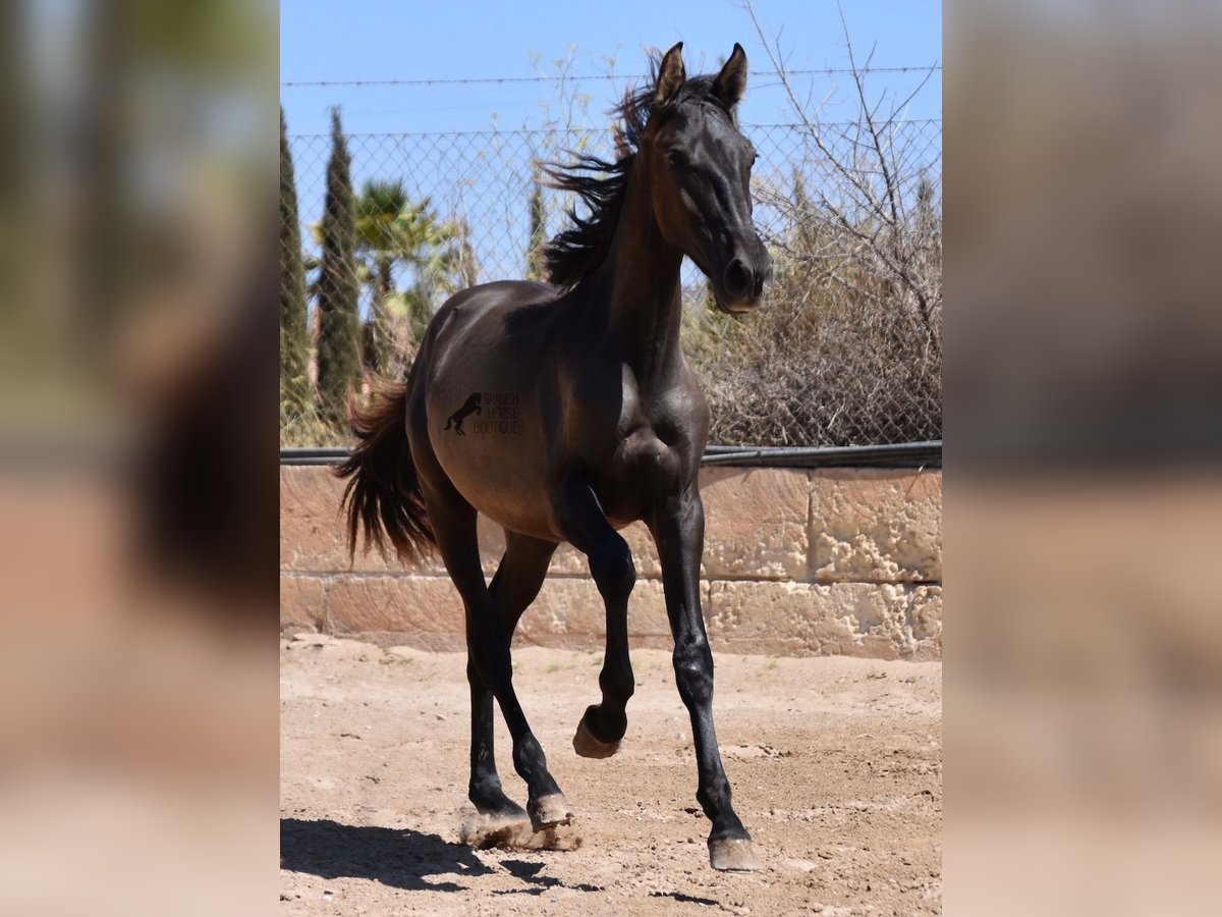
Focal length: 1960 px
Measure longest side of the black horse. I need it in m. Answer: 1.80 m
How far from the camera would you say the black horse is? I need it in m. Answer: 4.36 m
